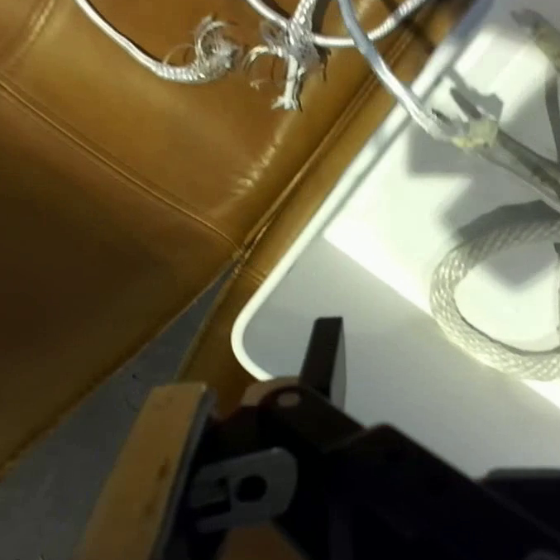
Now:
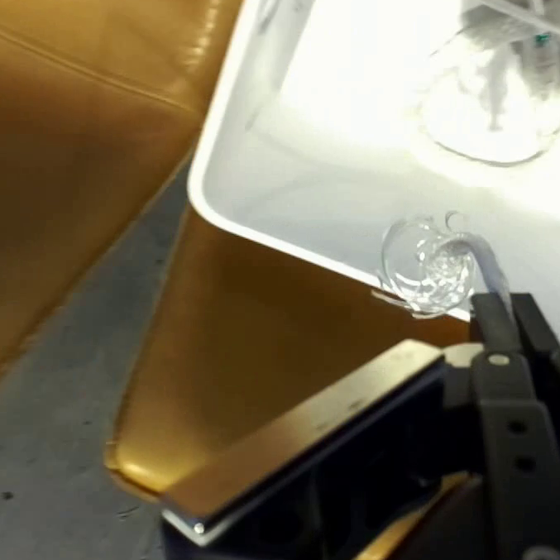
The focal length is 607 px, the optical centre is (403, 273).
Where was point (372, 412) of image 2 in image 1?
on the gripper
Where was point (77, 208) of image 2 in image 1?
[90, 319]
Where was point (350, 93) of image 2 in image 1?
[388, 254]
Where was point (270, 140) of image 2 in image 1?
[306, 285]
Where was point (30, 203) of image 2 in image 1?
[41, 305]
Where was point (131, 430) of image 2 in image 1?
out of view
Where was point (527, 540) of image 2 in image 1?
on the gripper
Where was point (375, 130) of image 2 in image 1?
[404, 293]
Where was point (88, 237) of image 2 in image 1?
[94, 354]
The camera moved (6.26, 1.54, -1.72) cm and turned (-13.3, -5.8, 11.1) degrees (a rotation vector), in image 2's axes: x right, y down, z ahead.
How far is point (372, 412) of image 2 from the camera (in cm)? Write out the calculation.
Match in image 1: it moves with the camera, so can't triangulate
Estimated depth ≈ 10.8 cm
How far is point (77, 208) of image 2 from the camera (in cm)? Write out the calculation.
Match in image 1: (90, 319)
Lens distortion: small
With the camera's turn undone = (90, 319) rotated by (13.3, 5.8, -11.1) degrees = (165, 230)
Shift in x = 165 − 77 = 88 px
Pixels from centre = 165 − 403 = -238 px
Depth = (focal length × move right − pixels from centre × move ahead) / shift = (607 × 6.26 − (-238) × (-1.72)) / 88 = (3799.82 − 409.36) / 88 = 3390.46 / 88 = 38.5 cm
